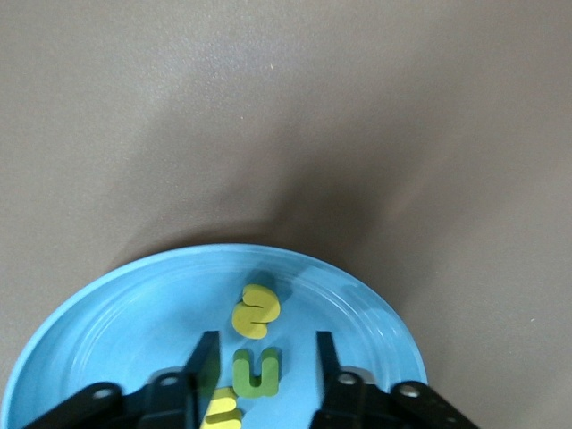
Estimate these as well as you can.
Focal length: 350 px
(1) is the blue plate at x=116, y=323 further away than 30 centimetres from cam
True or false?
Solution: False.
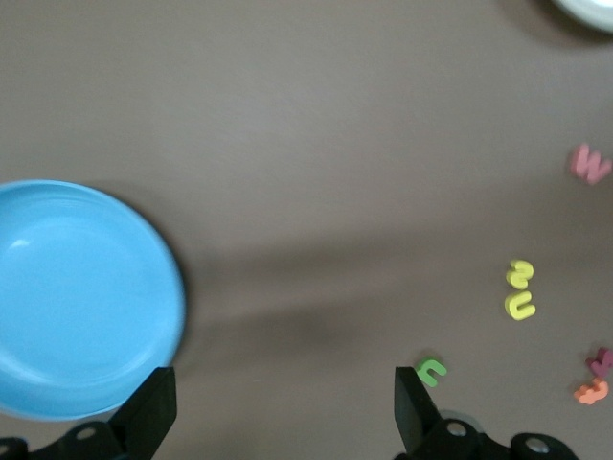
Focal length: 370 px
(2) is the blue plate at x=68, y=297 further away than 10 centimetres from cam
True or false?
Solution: True.
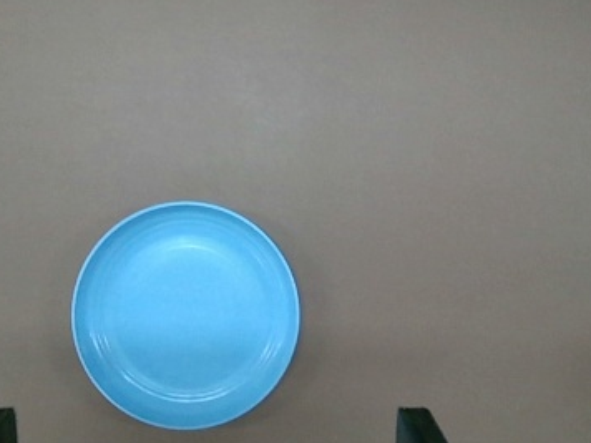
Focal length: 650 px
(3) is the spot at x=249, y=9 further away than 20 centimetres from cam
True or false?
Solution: True.
